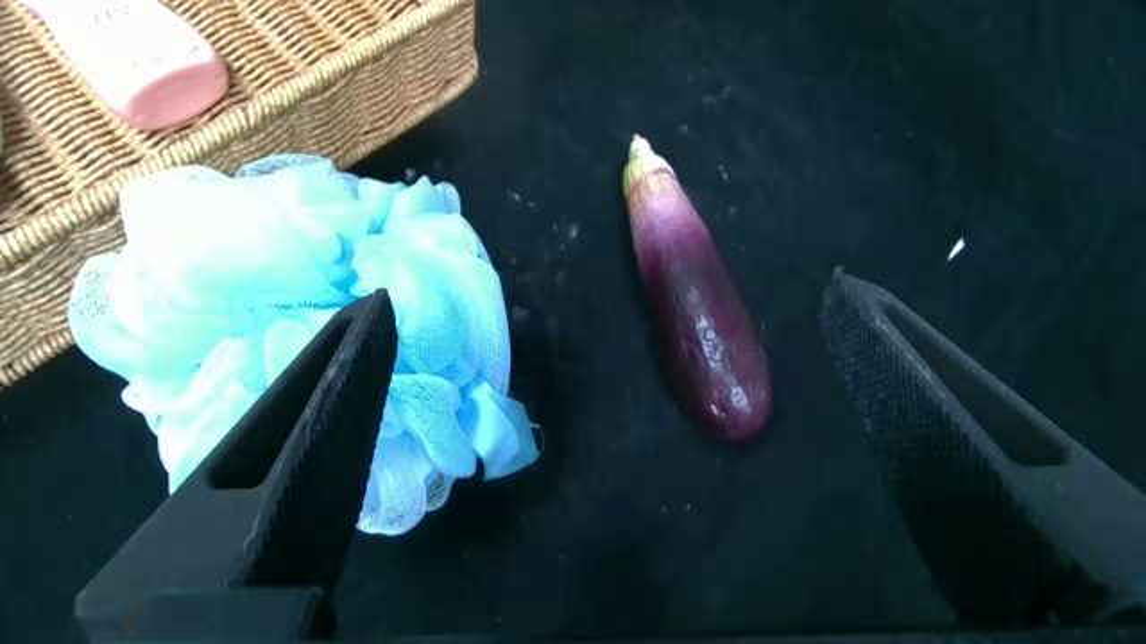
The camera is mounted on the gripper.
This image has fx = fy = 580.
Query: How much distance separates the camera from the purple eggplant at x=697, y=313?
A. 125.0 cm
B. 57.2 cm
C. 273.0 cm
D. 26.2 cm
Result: D.
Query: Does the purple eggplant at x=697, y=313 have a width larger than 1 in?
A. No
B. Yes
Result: B.
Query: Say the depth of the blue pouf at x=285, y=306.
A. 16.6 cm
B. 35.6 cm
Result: A.
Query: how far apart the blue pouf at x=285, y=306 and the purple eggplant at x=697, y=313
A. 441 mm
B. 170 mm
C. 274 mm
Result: B.
